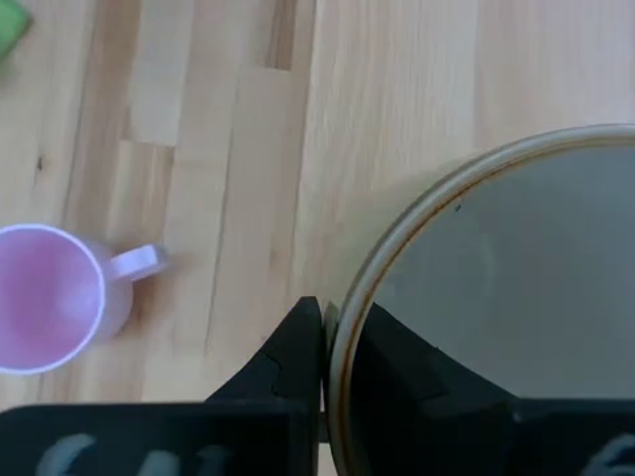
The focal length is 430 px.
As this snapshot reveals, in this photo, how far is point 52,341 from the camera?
0.278 metres

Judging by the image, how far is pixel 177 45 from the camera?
1.165 feet

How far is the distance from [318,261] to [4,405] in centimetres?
27.8

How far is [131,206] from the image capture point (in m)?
0.335

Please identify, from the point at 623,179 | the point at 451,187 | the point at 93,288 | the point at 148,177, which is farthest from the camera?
the point at 148,177

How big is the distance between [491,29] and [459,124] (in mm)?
58

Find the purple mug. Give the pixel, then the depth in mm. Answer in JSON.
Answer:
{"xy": [23, 298], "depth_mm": 287}

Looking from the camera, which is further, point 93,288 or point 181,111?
point 181,111

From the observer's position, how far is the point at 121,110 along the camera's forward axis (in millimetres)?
341

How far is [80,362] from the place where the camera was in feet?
1.039

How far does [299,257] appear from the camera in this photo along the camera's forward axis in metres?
0.208

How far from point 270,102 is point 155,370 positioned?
23.9 centimetres

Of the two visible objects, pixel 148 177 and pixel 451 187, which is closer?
pixel 451 187

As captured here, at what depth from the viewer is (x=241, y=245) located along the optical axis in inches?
13.72

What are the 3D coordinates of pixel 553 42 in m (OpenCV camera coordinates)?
(0.131, -0.108, 0.245)

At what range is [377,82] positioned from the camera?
8.83 inches

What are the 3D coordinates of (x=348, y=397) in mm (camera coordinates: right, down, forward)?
(6, 32, 85)

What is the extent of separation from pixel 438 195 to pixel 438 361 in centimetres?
3.1
